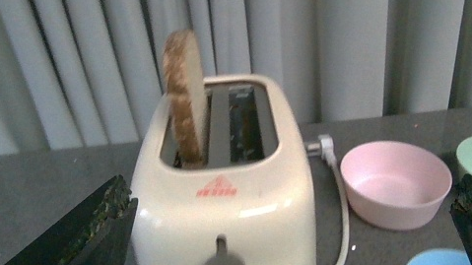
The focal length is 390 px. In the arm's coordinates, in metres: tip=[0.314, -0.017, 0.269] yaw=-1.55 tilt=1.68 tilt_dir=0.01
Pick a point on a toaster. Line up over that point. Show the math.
Toaster: pixel (225, 230)
Spot straight below the gripper: below the image
Gap right in the image ≈ -0.028 m
Gap up in the image ≈ 0.093 m
Image right, in the arm's axes = (cos(yaw), sin(yaw)) = (cos(-1.55), sin(-1.55)) = (0.021, -1.000)
Image up, in the arm's axes = (-sin(yaw), cos(yaw)) = (1.000, 0.021)
Move = gap right · image right + gap up · image up = -0.028 · (0.021, -1.000) + 0.093 · (1.000, 0.021) = (0.092, 0.030) m
Goal = tip + move = (0.314, -0.017) + (0.092, 0.030) = (0.406, 0.013) m
Length of the move = √(0.092² + 0.030²) = 0.097 m
Lined up already (within 0.02 m)? 0.097 ≥ 0.02, so no
